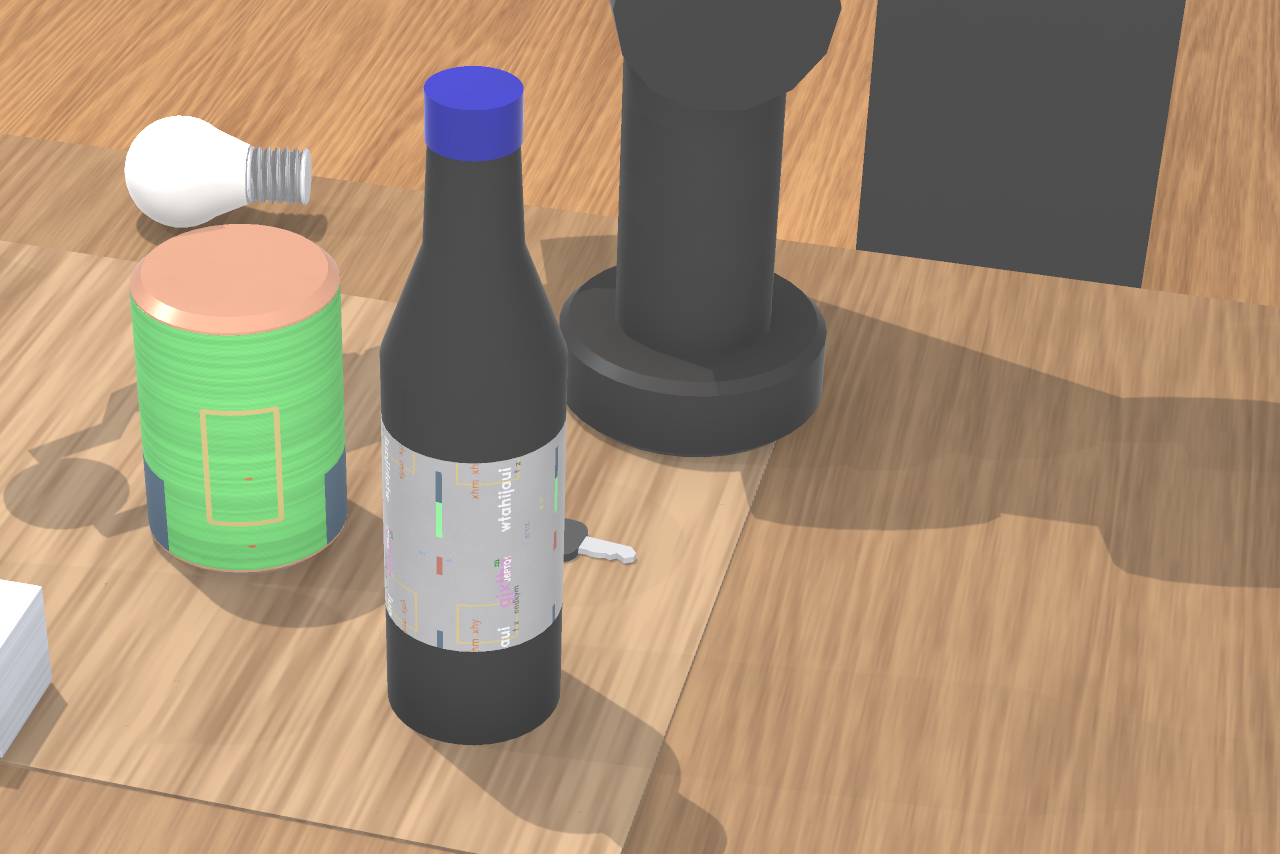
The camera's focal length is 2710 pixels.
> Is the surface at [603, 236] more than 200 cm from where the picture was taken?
no
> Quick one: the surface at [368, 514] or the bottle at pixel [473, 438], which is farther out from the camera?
surface at [368, 514]
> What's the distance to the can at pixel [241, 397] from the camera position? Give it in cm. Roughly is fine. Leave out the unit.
94
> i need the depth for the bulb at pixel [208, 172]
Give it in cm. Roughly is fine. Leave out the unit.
118
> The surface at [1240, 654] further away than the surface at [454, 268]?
yes
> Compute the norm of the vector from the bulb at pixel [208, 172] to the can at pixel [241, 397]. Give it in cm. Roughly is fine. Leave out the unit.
26
